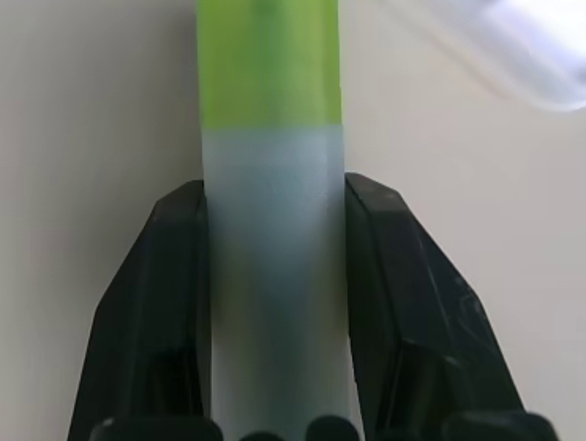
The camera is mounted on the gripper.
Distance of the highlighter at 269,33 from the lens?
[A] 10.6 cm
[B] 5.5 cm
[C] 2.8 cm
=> [A]
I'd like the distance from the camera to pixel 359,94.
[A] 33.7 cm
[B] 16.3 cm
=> [B]
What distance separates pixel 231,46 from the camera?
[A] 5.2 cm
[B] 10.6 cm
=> [B]
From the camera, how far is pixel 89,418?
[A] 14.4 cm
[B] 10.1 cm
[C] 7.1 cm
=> [C]
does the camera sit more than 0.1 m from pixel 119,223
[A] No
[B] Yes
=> [B]
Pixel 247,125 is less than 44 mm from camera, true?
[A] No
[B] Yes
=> [A]
